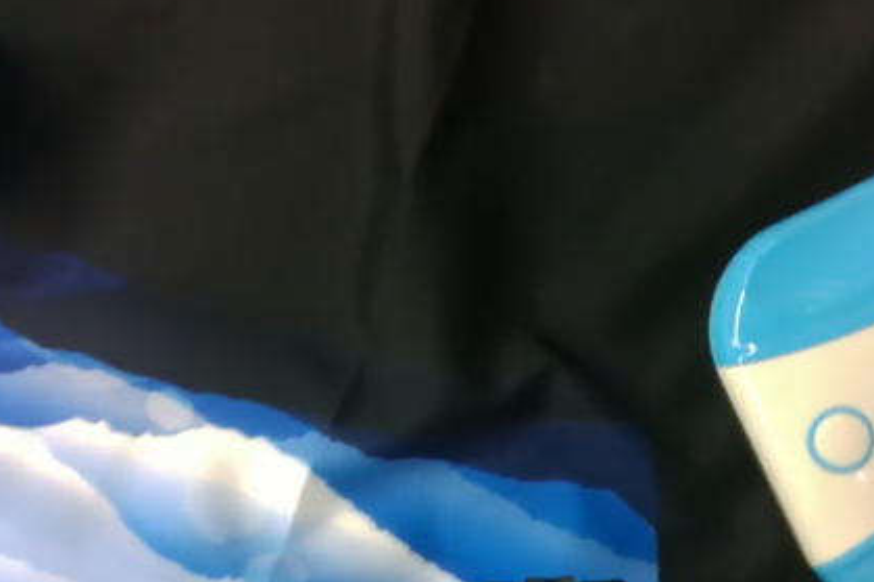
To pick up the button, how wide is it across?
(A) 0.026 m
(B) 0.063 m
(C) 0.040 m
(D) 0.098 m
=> (A) 0.026 m
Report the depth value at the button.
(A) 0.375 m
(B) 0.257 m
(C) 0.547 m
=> (A) 0.375 m
